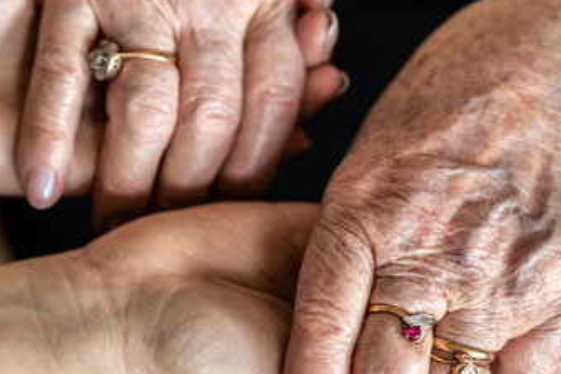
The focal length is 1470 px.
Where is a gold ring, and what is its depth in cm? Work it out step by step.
Pixel: (114, 59)
Endpoints: (89, 62), (176, 55)
Span in pixels = sqrt((176 - 89)^2 + (62 - 55)^2) = 87 px
True span: about 2.5 cm
Distance from the camera = focal length * true span / span in pixels = 1470 * 2.5 / 87 = 42.2 cm
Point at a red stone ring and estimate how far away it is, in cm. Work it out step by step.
Pixel: (408, 319)
Endpoints: (369, 306), (431, 328)
Span in pixels = sqrt((431 - 369)^2 + (328 - 306)^2) = 66 px
True span: about 1.7 cm
Distance from the camera = focal length * true span / span in pixels = 1470 * 1.7 / 66 = 37.9 cm
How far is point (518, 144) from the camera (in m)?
0.42
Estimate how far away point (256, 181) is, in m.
0.46
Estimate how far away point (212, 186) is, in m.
0.45
